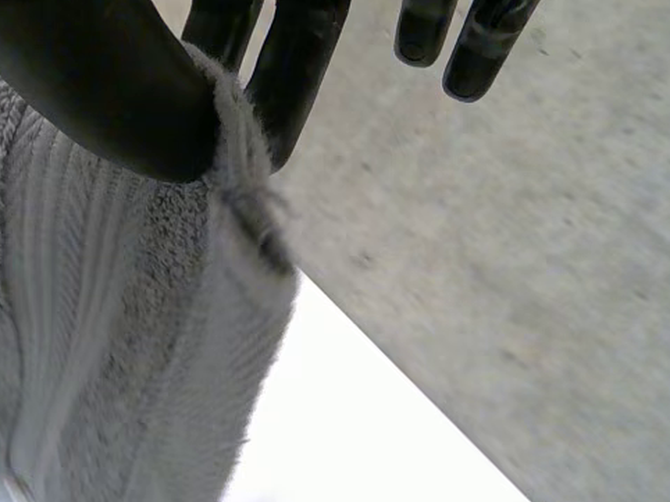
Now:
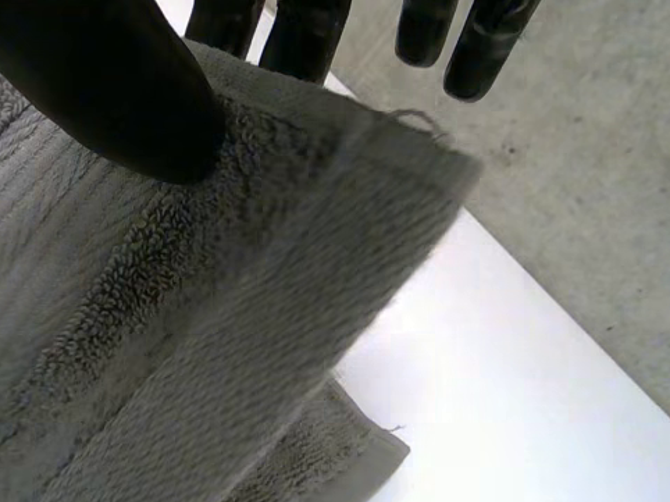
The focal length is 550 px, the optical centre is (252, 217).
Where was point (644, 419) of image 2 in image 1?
[475, 469]
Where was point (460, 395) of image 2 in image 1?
[330, 469]
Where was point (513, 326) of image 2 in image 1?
[373, 404]
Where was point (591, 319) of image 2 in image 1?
[435, 391]
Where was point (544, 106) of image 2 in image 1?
[386, 223]
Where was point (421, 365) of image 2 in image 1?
[299, 447]
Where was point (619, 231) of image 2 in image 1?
[447, 320]
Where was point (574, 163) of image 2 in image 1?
[412, 268]
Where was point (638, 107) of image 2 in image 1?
[450, 226]
